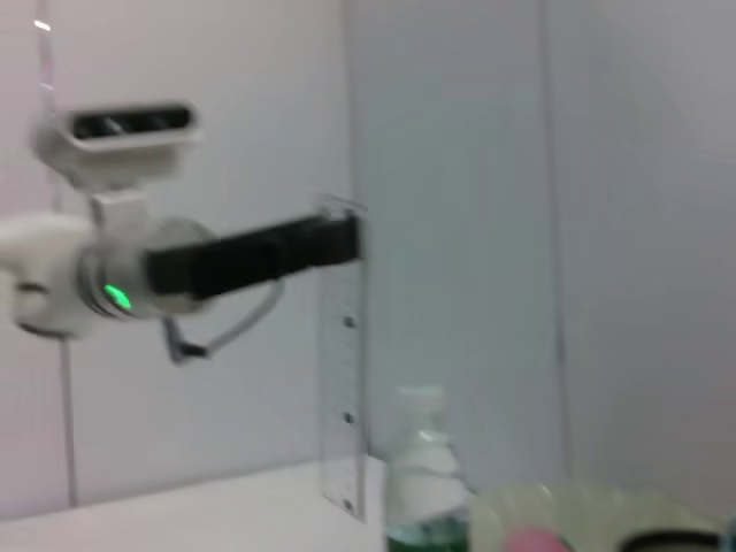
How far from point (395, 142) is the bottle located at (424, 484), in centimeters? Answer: approx. 58.0 centimeters
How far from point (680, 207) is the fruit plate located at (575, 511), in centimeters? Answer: approx. 28.5 centimeters
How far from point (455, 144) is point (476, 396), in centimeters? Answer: approx. 30.1 centimeters
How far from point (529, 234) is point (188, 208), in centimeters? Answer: approx. 44.4 centimeters
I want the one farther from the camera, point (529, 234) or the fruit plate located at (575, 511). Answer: point (529, 234)
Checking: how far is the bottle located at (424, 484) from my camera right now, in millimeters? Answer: approx. 464 millimeters
